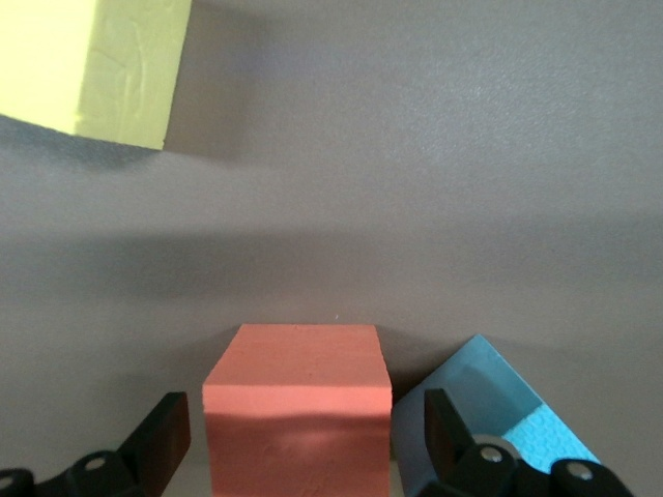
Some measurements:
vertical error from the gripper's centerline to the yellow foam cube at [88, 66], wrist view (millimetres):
up: 117
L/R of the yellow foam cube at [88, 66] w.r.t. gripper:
left
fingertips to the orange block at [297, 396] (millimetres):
41
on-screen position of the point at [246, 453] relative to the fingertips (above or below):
below
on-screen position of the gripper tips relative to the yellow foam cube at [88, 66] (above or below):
below
